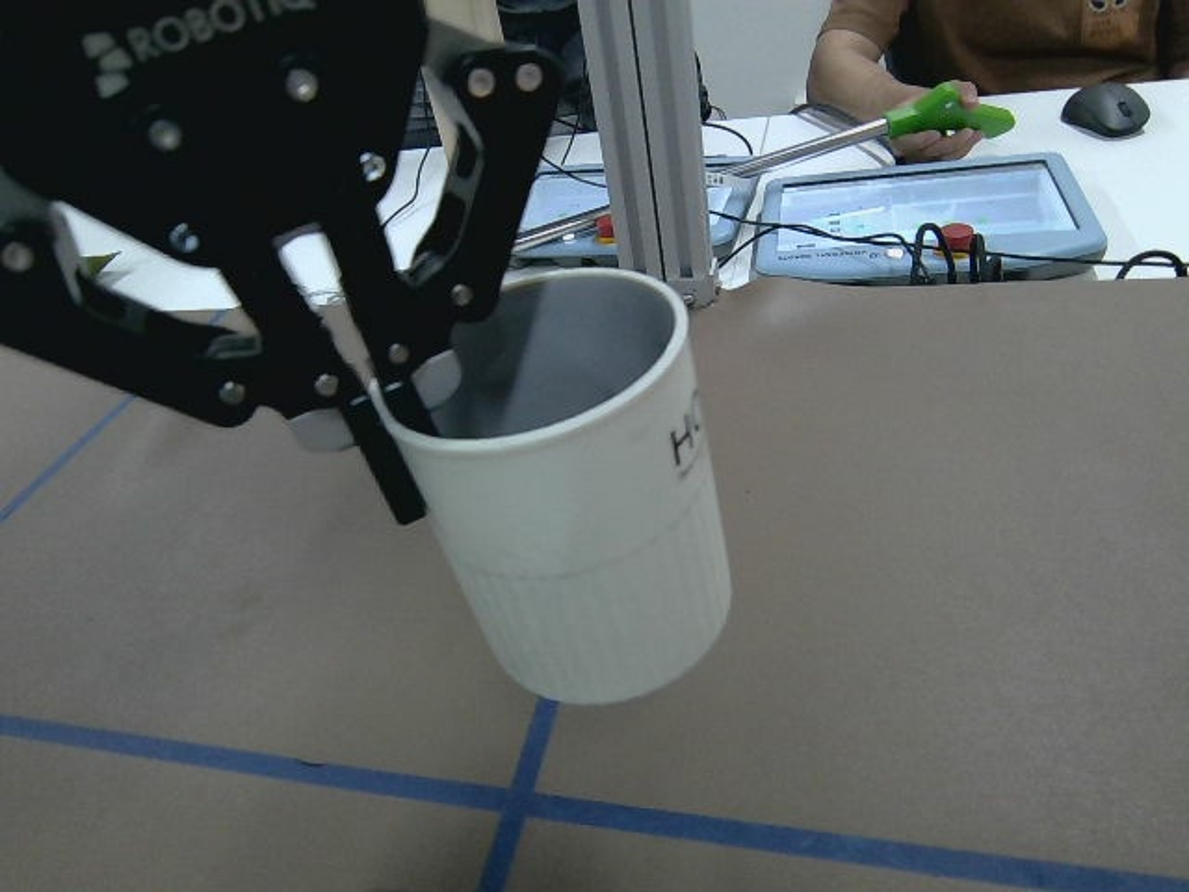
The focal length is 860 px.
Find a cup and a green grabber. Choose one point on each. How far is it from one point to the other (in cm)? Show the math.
Cup: at (563, 474), depth ≈ 19.0 cm
Green grabber: at (939, 110), depth ≈ 92.0 cm
Difference across the image ≈ 52.2 cm
Depth difference = 92.0 - 19.0 = 73.0 cm
Distance = √(difference across the image² + depth difference²) = √(52.2² + 73.0²) = 89.7 cm
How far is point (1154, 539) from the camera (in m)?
0.383
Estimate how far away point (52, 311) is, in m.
0.163
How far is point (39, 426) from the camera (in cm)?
63.0
